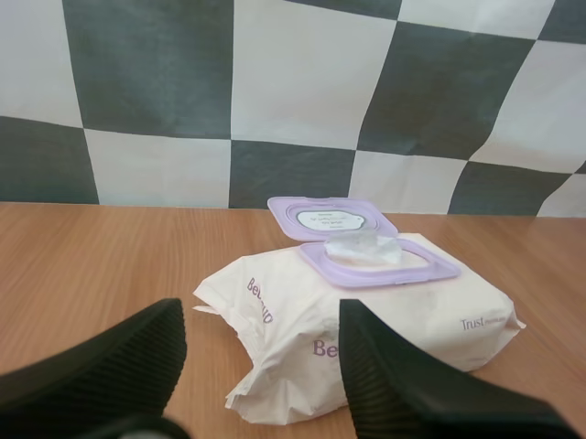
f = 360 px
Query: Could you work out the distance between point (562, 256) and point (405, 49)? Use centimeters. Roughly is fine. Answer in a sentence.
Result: The vector from point (562, 256) to point (405, 49) has a length of 33 centimeters.
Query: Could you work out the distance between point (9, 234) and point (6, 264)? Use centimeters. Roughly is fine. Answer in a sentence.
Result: The vector from point (9, 234) to point (6, 264) has a length of 5 centimeters.
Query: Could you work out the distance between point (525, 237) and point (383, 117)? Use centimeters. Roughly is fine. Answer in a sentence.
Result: The vector from point (525, 237) to point (383, 117) has a length of 27 centimeters.
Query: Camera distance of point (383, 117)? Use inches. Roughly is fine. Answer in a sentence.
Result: From where the picture was taken, point (383, 117) is about 17 inches away.
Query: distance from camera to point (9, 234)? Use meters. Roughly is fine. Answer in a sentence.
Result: The estimated depth of point (9, 234) from the camera is 0.35 meters.
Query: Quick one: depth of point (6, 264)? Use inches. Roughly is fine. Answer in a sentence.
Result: The camera is separated from point (6, 264) by 12 inches.
